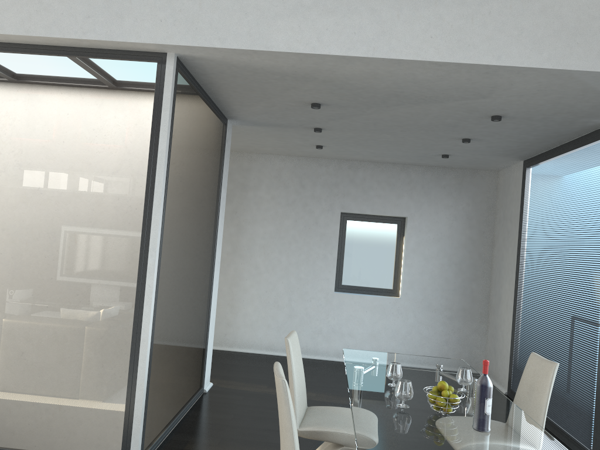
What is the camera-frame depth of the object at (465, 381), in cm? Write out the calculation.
Opposite edges: (463, 367), (465, 391)
Physical span across the view ≈ 15.1 cm
Span in pixels = √((465 − 463)² + (391 − 367)²) = 24 px
Focal length ≈ 520 px
Distance = focal length × physical span ÷ span in pixels = 520 × 15.1 ÷ 24 = 327.2 cm
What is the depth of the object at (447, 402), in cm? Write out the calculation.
Opposite edges: (423, 389), (464, 399)
Physical span across the view ≈ 21.4 cm
Span in pixels = √((464 − 423)² + (399 − 389)²) = 42 px
Distance = focal length × physical span ÷ span in pixels = 520 × 21.4 ÷ 42 = 265.0 cm
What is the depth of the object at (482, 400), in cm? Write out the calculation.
Opposite edges: (486, 359), (481, 432)
Physical span across the view ≈ 34.3 cm
Span in pixels = √((486 − 481)² + (432 − 359)²) = 73 px
Distance = focal length × physical span ÷ span in pixels = 520 × 34.3 ÷ 73 = 244.3 cm
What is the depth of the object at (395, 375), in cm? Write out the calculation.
Opposite edges: (394, 361), (394, 386)
Physical span across the view ≈ 14.8 cm
Span in pixels = 386 − 361 = 25 px
Distance = focal length × physical span ÷ span in pixels = 520 × 14.8 ÷ 25 = 307.8 cm
